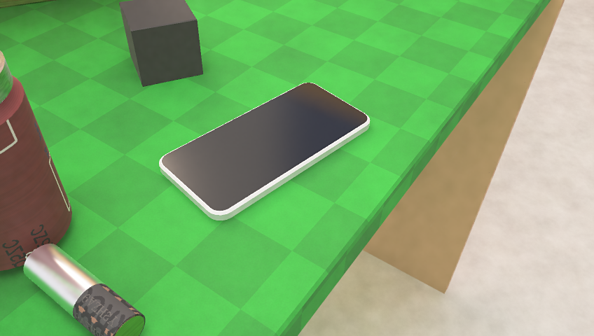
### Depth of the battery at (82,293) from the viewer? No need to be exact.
25 cm

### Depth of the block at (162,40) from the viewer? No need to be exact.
39 cm

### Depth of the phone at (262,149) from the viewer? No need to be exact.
35 cm

